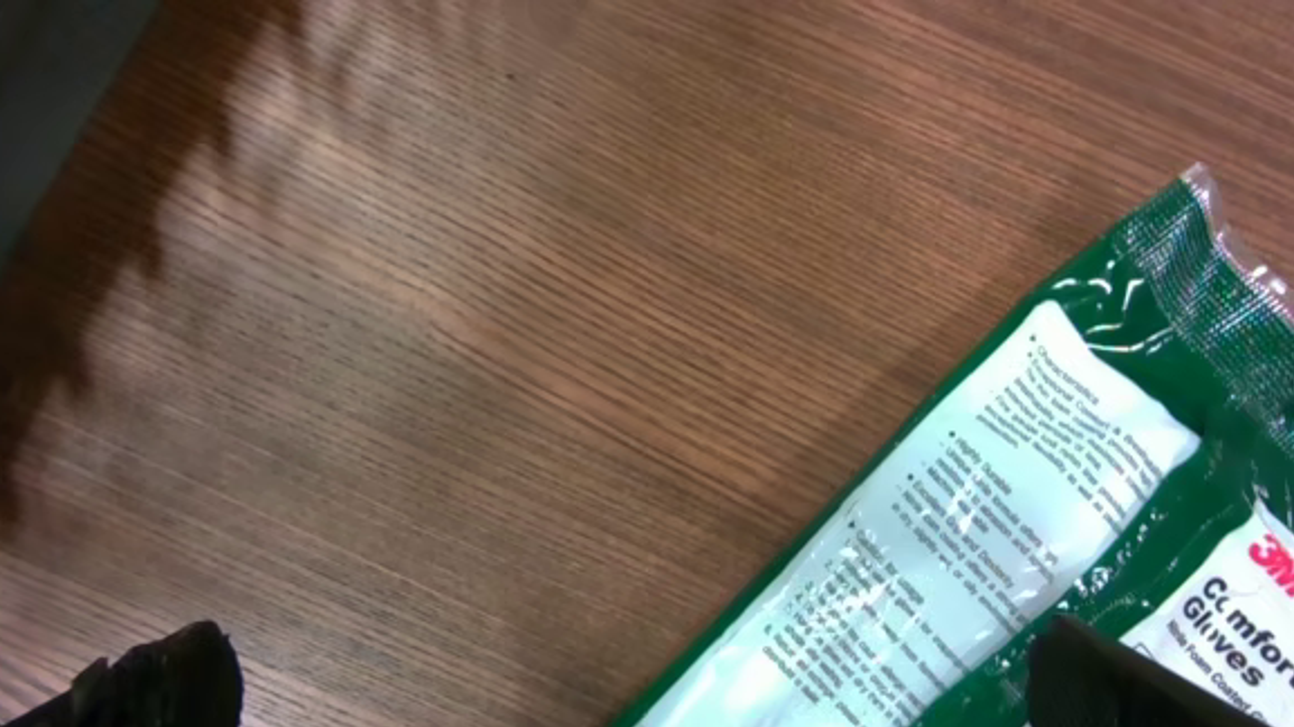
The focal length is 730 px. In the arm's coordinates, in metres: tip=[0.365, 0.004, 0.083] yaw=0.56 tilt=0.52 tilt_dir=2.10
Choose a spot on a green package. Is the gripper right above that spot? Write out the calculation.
Green package: pixel (1113, 483)
Where the gripper would land: (638, 558)
Offset right in the picture ≈ 0.117 m
Offset up in the picture ≈ 0.020 m
Picture right, in the arm's axes = (cos(yaw), sin(yaw)) = (cos(0.56), sin(0.56)) = (0.847, 0.531)
Picture up, in the arm's axes = (-sin(yaw), cos(yaw)) = (-0.531, 0.847)
Move = offset right * picture right + offset up * picture up = 0.117 * (0.847, 0.531) + 0.020 * (-0.531, 0.847) = (0.088, 0.079) m
New position = tip + move = (0.365, 0.004) + (0.088, 0.079) = (0.453, 0.083) m
Length of the move = sqrt(0.088^2 + 0.079^2) = 0.118 m
Lined up (within 0.02 m)? 0.118 >= 0.02, so no
